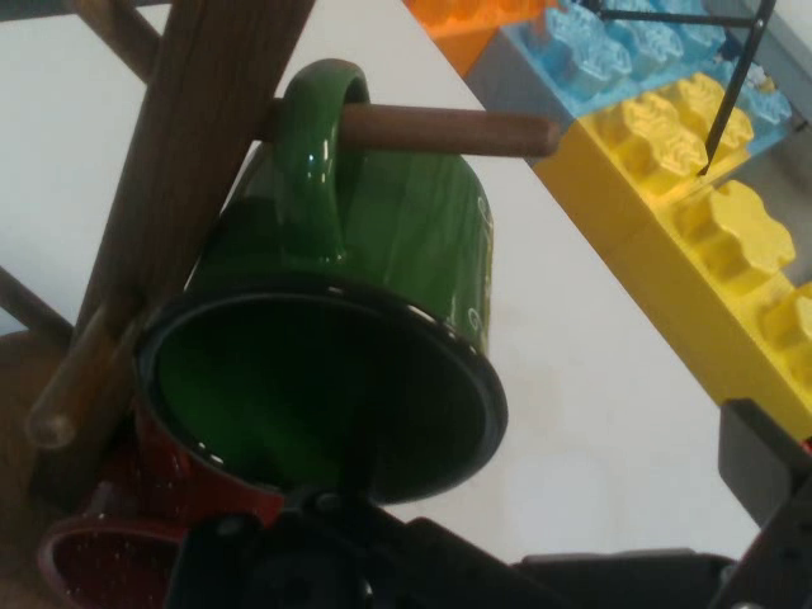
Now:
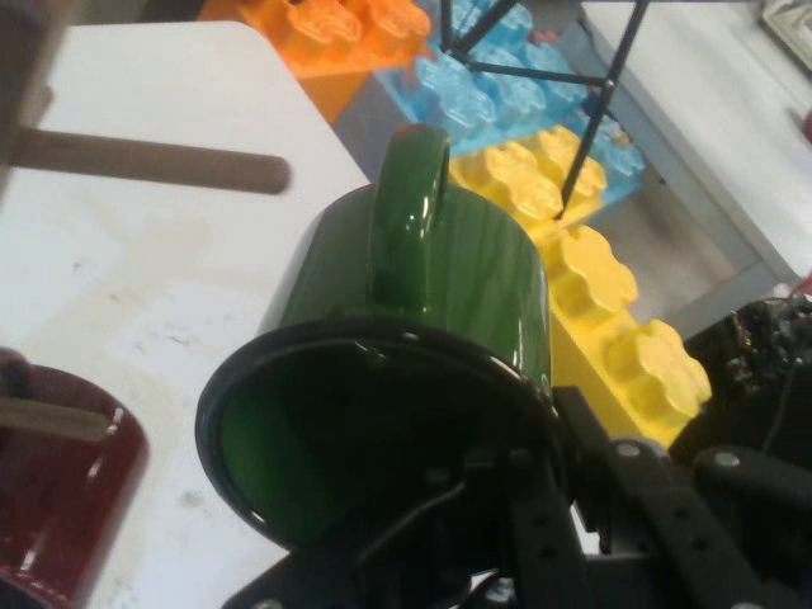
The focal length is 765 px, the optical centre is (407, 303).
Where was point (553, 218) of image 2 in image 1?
[697, 174]
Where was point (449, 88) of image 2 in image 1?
[581, 39]
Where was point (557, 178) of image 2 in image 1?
[700, 130]
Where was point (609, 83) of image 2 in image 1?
[759, 23]
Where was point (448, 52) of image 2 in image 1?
[578, 1]
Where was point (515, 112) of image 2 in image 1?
[651, 61]
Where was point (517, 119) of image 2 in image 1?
[652, 69]
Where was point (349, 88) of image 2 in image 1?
[475, 46]
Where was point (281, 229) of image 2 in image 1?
hidden
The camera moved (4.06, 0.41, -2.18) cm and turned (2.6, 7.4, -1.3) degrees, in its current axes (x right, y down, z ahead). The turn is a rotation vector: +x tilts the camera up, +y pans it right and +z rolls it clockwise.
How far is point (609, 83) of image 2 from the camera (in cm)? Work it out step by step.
In image 1: (759, 23)
Lens distortion: small
Without the rotation = (759, 23) rotated by (-2.6, -7.4, 1.3) degrees = (647, 81)
Parallax in x = 647 − 609 = 38 px
Pixels from centre = 647 − 407 = 240 px
Depth = (focal length × move right − pixels from centre × move ahead) / parallax = (765 × 4.06 − 240 × (-2.18)) / 38 = (3105.9 − (-523.2)) / 38 = 3629.1 / 38 = 95.5 cm
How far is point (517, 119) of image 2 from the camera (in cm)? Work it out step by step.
In image 1: (652, 69)
Lens distortion: small
Without the rotation = (652, 69) rotated by (-2.6, -7.4, 1.3) degrees = (549, 118)
Parallax in x = 549 − 517 = 32 px
Pixels from centre = 549 − 407 = 142 px
Depth = (focal length × move right − pixels from centre × move ahead) / parallax = (765 × 4.06 − 142 × (-2.18)) / 32 = (3105.9 − (-309.56)) / 32 = 3415.46 / 32 = 106.7 cm
